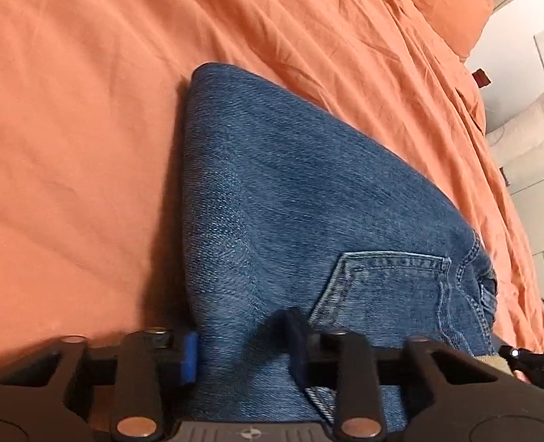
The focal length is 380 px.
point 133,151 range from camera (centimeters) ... 13.8
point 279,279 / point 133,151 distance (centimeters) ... 7.5
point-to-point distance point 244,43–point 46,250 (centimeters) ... 17.7
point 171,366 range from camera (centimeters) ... 8.6
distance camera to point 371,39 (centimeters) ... 41.0
